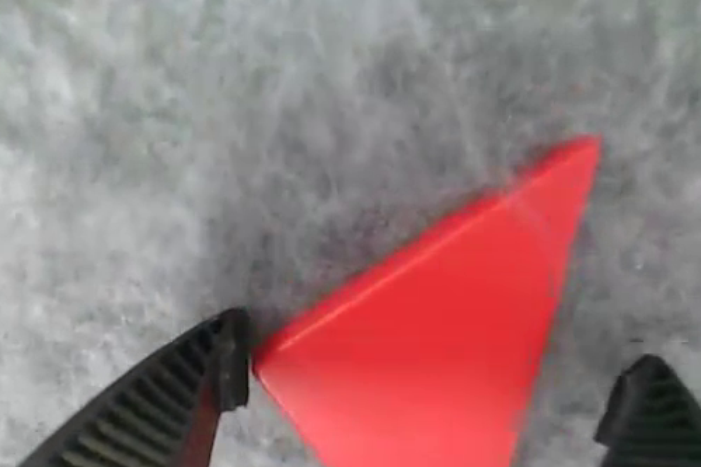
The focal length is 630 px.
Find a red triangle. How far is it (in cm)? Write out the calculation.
Pixel: (404, 376)
Edge pixels: (325, 300), (538, 361)
Size in the image = √((538 − 325)² + (361 − 300)²) = 222 px
Real size ≈ 3.9 cm
Distance from the camera = focal length × real size / size in the image = 630 × 3.9 / 222 = 11.1 cm
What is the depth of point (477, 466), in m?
0.119
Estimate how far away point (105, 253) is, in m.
0.114
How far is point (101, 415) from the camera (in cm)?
9.1
